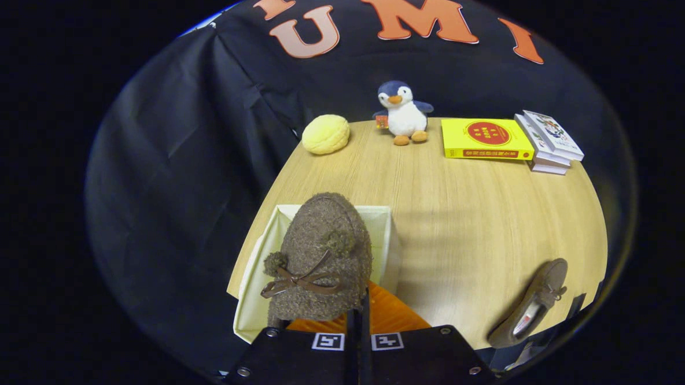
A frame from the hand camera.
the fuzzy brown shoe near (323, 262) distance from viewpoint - 11.5 cm
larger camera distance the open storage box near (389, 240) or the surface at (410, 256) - the surface at (410, 256)
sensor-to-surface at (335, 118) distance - 59.0 cm
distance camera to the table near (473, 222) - 32.1 cm
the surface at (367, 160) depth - 55.0 cm
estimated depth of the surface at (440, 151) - 47.9 cm
